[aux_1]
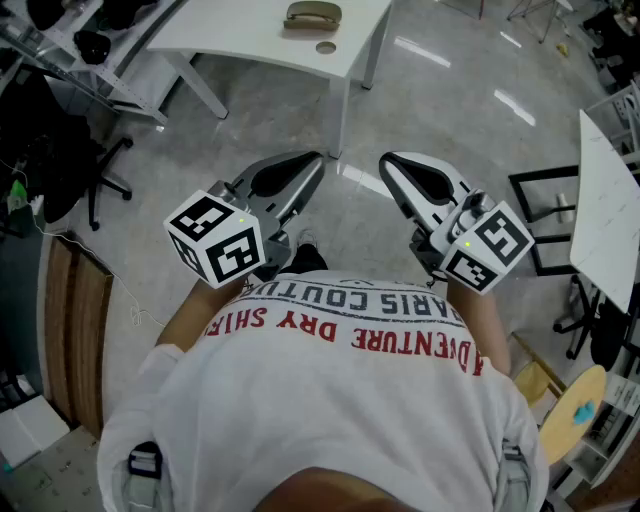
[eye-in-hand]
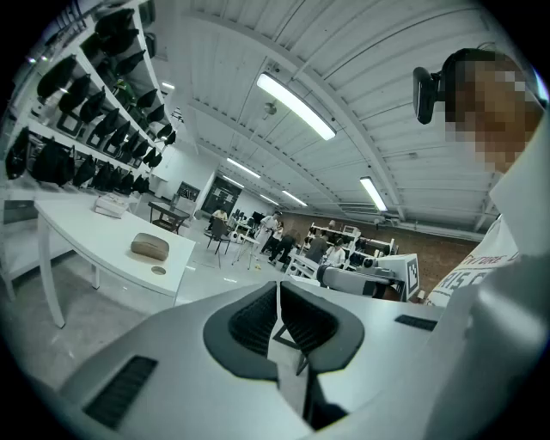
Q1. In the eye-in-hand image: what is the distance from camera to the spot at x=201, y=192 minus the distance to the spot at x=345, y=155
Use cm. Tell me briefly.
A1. Roughly 193 cm farther from the camera.

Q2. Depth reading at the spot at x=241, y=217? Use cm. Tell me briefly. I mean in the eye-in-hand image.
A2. Somewhere near 432 cm.

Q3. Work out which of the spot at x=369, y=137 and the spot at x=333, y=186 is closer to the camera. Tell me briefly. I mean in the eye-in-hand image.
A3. Closer: the spot at x=369, y=137

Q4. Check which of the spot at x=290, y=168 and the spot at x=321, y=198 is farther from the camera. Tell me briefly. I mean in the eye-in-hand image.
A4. Looks like the spot at x=321, y=198.

